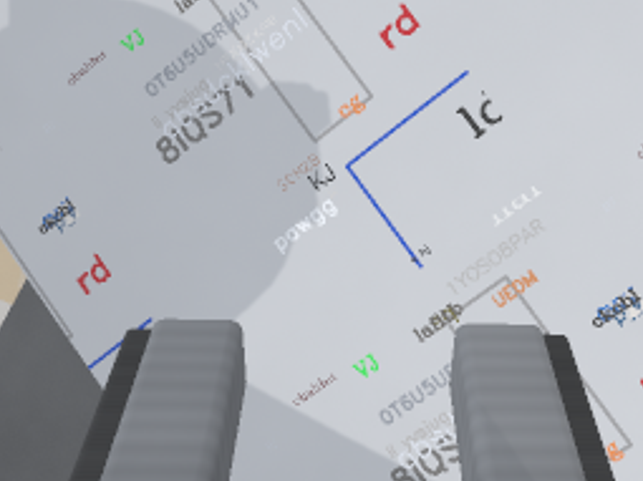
Q: Estimate the camera's range to the surface at (x=376, y=79). Measure in inches.
A: It's 9.1 inches away.
Q: Distance of the surface at (x=475, y=243) relative to the surface at (x=144, y=255) (inches)?
A: Roughly 4.1 inches.
Q: How far apart are the surface at (x=341, y=419) and the surface at (x=389, y=132) in real space, point to point (inches)?
A: Somewhere around 3.5 inches.
Q: Let me know the depth of the surface at (x=144, y=255). Measure in inches.
A: 10.0 inches or so.
Q: What's the distance between the surface at (x=419, y=137) and the surface at (x=59, y=449) (inches)?
A: Roughly 6.2 inches.
